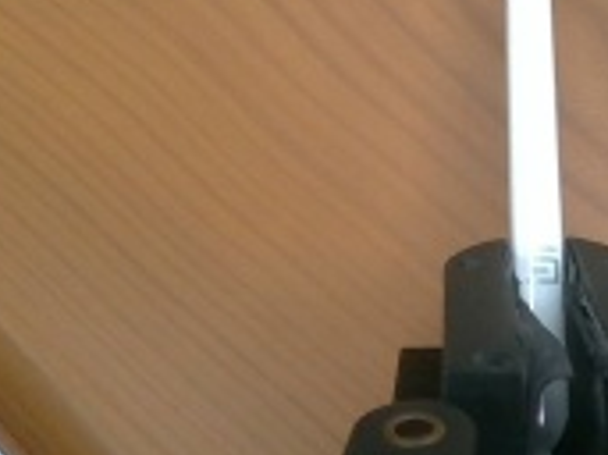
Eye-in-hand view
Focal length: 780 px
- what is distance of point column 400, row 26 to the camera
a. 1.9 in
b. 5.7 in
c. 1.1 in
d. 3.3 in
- b
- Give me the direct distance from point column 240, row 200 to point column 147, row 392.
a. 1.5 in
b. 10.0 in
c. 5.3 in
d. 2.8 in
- a
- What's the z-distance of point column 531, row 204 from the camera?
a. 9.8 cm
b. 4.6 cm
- a
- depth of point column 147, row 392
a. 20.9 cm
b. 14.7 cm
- b
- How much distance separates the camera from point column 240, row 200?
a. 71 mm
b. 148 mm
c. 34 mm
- b
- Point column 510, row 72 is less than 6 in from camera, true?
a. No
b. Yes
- b
